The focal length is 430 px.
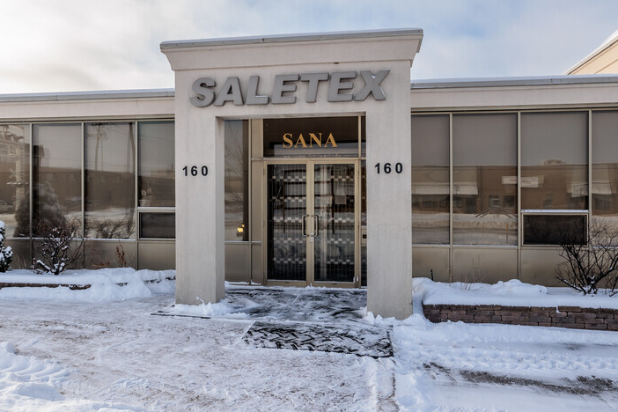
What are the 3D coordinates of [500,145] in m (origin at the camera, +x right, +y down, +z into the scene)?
(3.80, -1.20, 8.69)

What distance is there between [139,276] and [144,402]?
16.5 feet

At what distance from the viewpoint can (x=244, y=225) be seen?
9.28 meters

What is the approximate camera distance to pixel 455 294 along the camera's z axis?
6969mm

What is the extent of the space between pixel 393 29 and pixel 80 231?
25.7ft

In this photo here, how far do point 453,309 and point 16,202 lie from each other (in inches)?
382

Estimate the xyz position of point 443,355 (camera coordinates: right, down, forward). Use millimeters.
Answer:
(1655, 1841, 5442)

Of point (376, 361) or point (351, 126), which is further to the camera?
point (351, 126)

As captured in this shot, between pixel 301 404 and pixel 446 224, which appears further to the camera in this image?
pixel 446 224

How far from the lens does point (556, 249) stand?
842 centimetres

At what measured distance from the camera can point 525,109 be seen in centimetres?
855

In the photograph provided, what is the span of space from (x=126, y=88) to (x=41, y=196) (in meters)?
3.19

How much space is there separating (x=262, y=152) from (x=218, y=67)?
249 centimetres

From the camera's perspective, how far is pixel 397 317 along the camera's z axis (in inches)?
265

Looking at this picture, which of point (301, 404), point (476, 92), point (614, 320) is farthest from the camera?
point (476, 92)

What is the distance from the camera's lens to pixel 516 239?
860 cm

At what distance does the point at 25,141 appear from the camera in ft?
32.5

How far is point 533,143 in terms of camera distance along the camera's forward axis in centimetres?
859

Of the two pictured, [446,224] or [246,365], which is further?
[446,224]

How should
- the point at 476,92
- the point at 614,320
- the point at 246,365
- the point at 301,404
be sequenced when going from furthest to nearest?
the point at 476,92
the point at 614,320
the point at 246,365
the point at 301,404

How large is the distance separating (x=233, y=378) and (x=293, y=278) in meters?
4.65

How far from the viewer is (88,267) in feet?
31.8

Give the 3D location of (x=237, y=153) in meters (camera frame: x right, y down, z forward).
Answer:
(-1.56, -1.14, 9.35)
